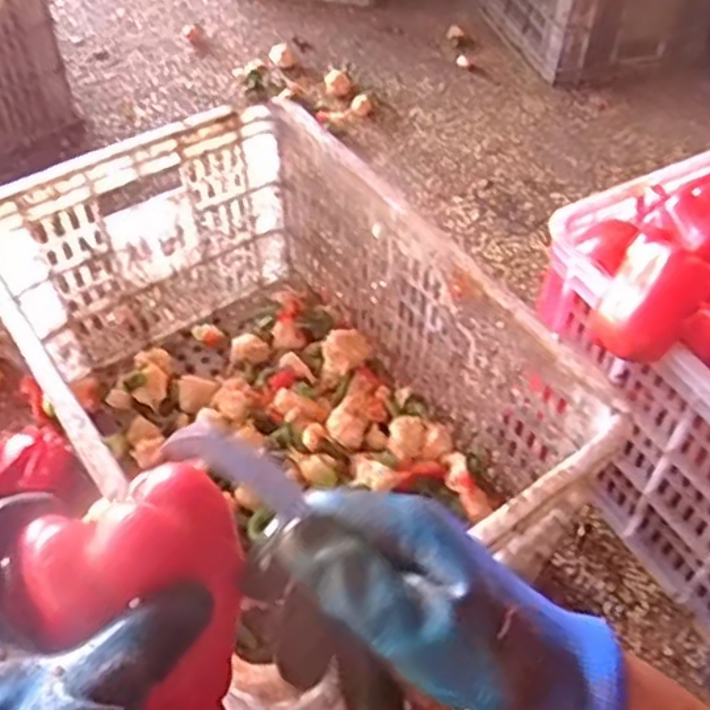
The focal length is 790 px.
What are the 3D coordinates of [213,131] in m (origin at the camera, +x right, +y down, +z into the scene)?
(-0.147, -0.233, 0.814)

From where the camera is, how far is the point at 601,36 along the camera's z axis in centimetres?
131.5

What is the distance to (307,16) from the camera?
4.926ft

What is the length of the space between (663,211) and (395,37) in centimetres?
90.7

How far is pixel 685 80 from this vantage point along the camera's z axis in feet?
4.523

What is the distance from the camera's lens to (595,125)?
1.322 metres

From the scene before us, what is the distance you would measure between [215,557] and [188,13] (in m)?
1.391

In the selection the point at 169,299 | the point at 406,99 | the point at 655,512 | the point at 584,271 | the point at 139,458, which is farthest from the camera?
the point at 406,99

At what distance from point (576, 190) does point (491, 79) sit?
0.335m

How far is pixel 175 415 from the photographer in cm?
88.3

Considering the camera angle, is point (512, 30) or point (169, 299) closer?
point (169, 299)

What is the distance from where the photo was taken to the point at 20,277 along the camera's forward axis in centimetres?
79.9

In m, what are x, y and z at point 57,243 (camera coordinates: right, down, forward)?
(-0.296, -0.112, 0.797)

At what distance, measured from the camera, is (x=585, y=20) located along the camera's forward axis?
1264mm

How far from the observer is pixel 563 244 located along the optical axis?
2.354ft

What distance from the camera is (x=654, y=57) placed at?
4.479ft

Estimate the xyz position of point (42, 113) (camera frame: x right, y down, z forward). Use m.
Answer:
(-0.466, -0.362, 1.182)

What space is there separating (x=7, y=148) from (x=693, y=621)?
1095mm

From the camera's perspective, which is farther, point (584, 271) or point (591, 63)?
point (591, 63)

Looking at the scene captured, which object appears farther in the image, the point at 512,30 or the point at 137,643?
the point at 512,30

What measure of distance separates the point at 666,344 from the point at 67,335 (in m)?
0.625

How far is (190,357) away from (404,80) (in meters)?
0.712

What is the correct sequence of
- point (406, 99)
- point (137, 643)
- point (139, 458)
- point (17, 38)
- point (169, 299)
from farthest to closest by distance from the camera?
1. point (406, 99)
2. point (17, 38)
3. point (169, 299)
4. point (139, 458)
5. point (137, 643)
